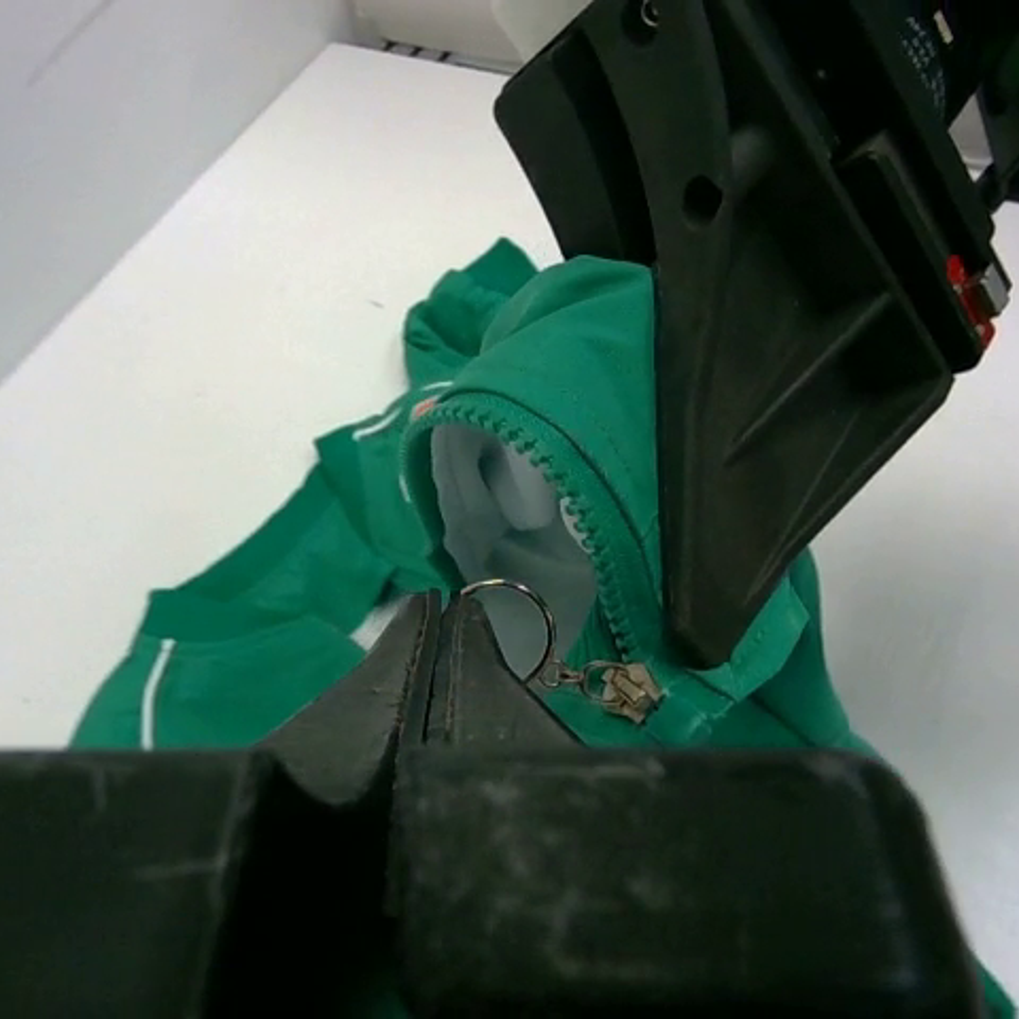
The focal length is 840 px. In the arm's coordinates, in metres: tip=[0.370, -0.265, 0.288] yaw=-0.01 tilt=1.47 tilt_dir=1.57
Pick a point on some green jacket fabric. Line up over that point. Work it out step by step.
Green jacket fabric: at (540, 361)
Spot straight below the gripper: (568, 886)
Gap right in the picture ≈ 0.021 m, ignoring height (the point only appears left of the landing spot because of the viewpoint)
Gap up in the picture ≈ 0.034 m
Picture right, in the arm's axes = (cos(yaw), sin(yaw)) = (cos(-0.01), sin(-0.01)) = (1.000, -0.010)
Picture up, in the arm's axes = (-sin(yaw), cos(yaw)) = (0.010, 1.000)
Move = gap right * picture right + gap up * picture up = 0.021 * (1.000, -0.010) + 0.034 * (0.010, 1.000) = (0.021, 0.034) m
New position = tip + move = (0.370, -0.265) + (0.021, 0.034) = (0.391, -0.231) m
Length of the move = sqrt(0.021^2 + 0.034^2) = 0.040 m
Lined up to begin with (within 0.02 m)? 0.040 >= 0.02, so no
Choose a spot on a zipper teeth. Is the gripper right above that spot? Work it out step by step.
Zipper teeth: at (482, 419)
Spot straight below the gripper: (568, 886)
Gap right in the picture ≈ 0.011 m, ignoring height (the point only appears left of the landing spot because of the viewpoint)
Gap up in the picture ≈ 0.024 m
Picture right, in the arm's axes = (cos(yaw), sin(yaw)) = (cos(-0.01), sin(-0.01)) = (1.000, -0.010)
Picture up, in the arm's axes = (-sin(yaw), cos(yaw)) = (0.010, 1.000)
Move = gap right * picture right + gap up * picture up = 0.011 * (1.000, -0.010) + 0.024 * (0.010, 1.000) = (0.011, 0.024) m
New position = tip + move = (0.370, -0.265) + (0.011, 0.024) = (0.381, -0.241) m
Length of the move = sqrt(0.011^2 + 0.024^2) = 0.026 m
Lined up (within 0.02 m)? 0.026 >= 0.02, so no
